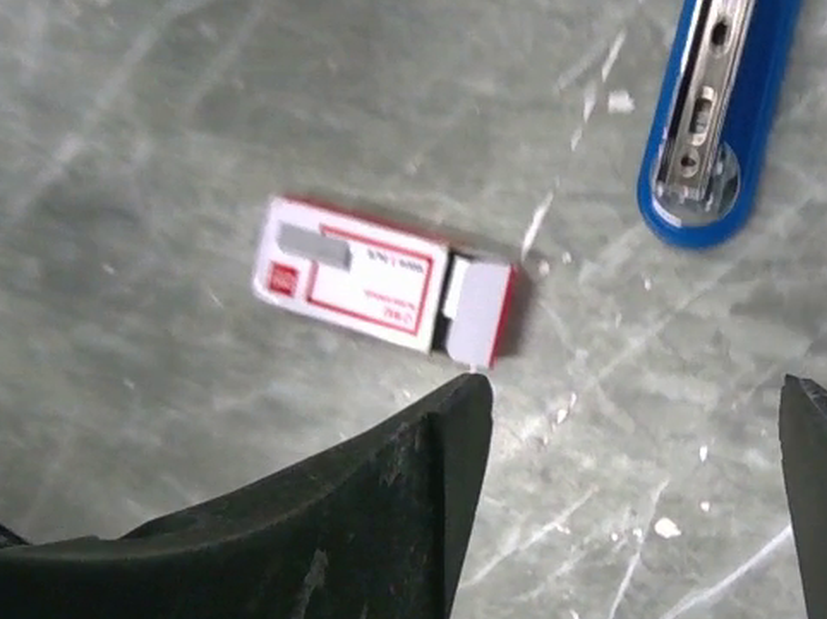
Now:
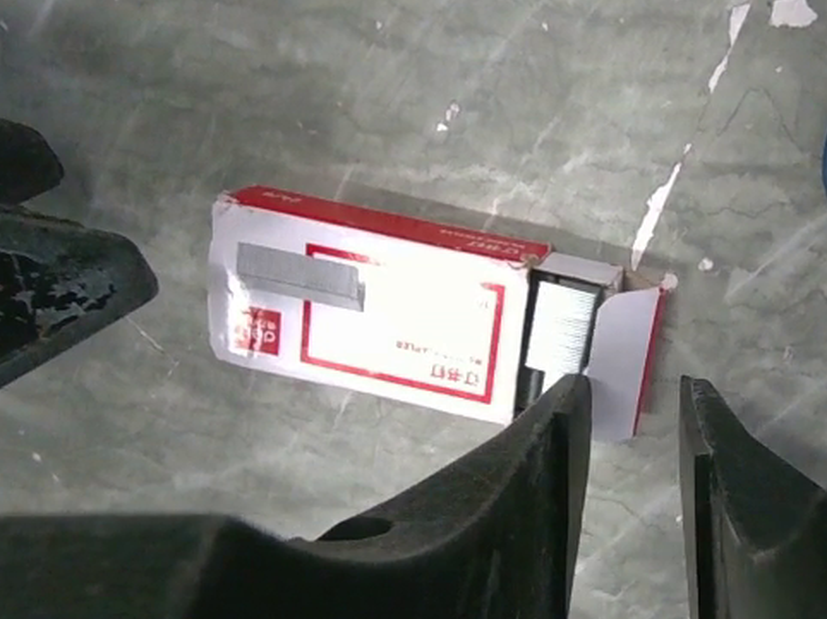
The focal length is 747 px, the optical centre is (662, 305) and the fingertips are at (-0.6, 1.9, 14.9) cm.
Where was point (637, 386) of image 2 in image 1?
[494, 331]
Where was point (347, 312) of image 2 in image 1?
[338, 271]
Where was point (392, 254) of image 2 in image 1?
[370, 235]
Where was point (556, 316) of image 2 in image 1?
[464, 281]
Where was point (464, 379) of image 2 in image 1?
[403, 319]
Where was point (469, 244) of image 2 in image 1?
[416, 232]
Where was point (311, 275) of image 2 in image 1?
[321, 246]
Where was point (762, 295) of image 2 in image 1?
[602, 278]
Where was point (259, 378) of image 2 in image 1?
[281, 326]
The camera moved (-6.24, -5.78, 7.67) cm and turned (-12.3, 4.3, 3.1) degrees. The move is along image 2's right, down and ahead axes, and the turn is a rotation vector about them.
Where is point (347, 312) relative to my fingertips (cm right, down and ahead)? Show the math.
In image 1: (338, 271)
Lens distortion: small
Corrected for the turn = (338, 271) rotated by (12.3, -4.3, -3.1) degrees = (251, 122)
Shift in y = 122 - 312 = -190 px
Pixels from centre = 122 - 305 = -183 px
Depth = (focal length · move down - pixels from centre · move ahead) / shift = (747 · (-5.78) - (-183) · 7.67) / (-190) = (-4317.66 - (-1403.61)) / (-190) = -2914.05 / (-190) = 15.3 cm
Right of the camera = (x - centre x) · depth / focal length = (347 - 662) · 15.3 / 747 = -6.5 cm
Down from the camera = (y - centre y) · depth / focal length = (312 - 305) · 15.3 / 747 = 0.1 cm
Offset = (right, down, depth) - fingertips = (-6.5, 0.1, 15.3) - (-0.6, 1.9, 14.9) = (-5.9, -1.8, 0.4) cm
Would closing now pinch that exact spot? no
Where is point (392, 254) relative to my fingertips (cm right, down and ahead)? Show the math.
In image 1: (370, 235)
Lens distortion: small
Corrected for the turn = (370, 235) rotated by (12.3, -4.3, -3.1) degrees = (280, 81)
Shift in y = 81 - 254 = -173 px
Pixels from centre = 81 - 305 = -224 px
Depth = (focal length · move down - pixels from centre · move ahead) / shift = (747 · (-5.78) - (-224) · 7.67) / (-173) = (-4317.66 - (-1718.08)) / (-173) = -2599.58 / (-173) = 15.0 cm
Right of the camera = (x - centre x) · depth / focal length = (392 - 662) · 15.0 / 747 = -5.4 cm
Down from the camera = (y - centre y) · depth / focal length = (254 - 305) · 15.0 / 747 = -1.0 cm
Offset = (right, down, depth) - fingertips = (-5.4, -1.0, 15.0) - (-0.6, 1.9, 14.9) = (-4.8, -2.9, 0.1) cm
Would closing now pinch that exact spot? no
